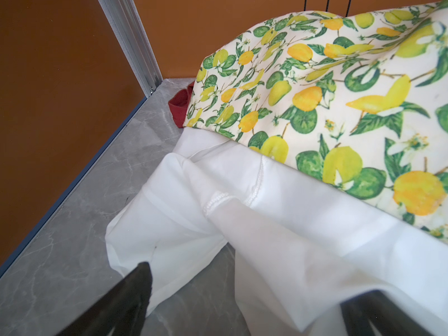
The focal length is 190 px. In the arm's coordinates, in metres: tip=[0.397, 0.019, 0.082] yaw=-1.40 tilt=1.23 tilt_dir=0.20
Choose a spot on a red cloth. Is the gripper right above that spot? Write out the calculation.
Red cloth: at (178, 104)
Where the gripper would land: (250, 301)
Offset right in the image ≈ -0.105 m
Offset up in the image ≈ 0.240 m
Image right, in the arm's axes = (cos(yaw), sin(yaw)) = (cos(-1.40), sin(-1.40)) = (0.170, -0.985)
Image up, in the arm's axes = (-sin(yaw), cos(yaw)) = (0.985, 0.170)
Move = offset right × image right + offset up × image up = -0.105 × (0.170, -0.985) + 0.240 × (0.985, 0.170) = (0.219, 0.144) m
Target = tip + move = (0.397, 0.019) + (0.219, 0.144) = (0.616, 0.163) m
Length of the move = √(0.219² + 0.144²) = 0.262 m
Lined up (within 0.02 m)? 0.262 ≥ 0.02, so no
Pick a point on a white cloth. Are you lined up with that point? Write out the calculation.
White cloth: at (382, 253)
Where the gripper would land: (250, 301)
Offset right in the image ≈ 0.081 m
Offset up in the image ≈ 0.012 m
Image right, in the arm's axes = (cos(yaw), sin(yaw)) = (cos(-1.40), sin(-1.40)) = (0.170, -0.985)
Image up, in the arm's axes = (-sin(yaw), cos(yaw)) = (0.985, 0.170)
Move = offset right × image right + offset up × image up = 0.081 × (0.170, -0.985) + 0.012 × (0.985, 0.170) = (0.026, -0.078) m
Target = tip + move = (0.397, 0.019) + (0.026, -0.078) = (0.423, -0.059) m
Length of the move = √(0.026² + (-0.078)²) = 0.082 m
Lined up (within 0.02 m)? 0.082 ≥ 0.02, so no
